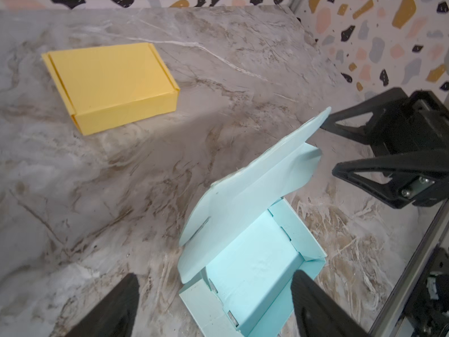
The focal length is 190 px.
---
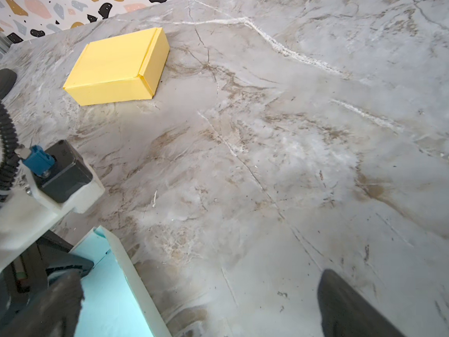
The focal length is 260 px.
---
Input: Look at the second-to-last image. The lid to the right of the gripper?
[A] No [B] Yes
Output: B
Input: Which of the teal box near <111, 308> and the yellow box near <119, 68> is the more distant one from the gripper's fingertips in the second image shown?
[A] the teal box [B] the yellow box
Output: B
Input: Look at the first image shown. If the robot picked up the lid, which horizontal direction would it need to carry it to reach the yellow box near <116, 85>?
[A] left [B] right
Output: A
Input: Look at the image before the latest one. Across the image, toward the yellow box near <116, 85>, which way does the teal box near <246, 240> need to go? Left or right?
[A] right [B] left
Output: B
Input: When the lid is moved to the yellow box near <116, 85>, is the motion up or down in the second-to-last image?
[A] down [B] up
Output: B
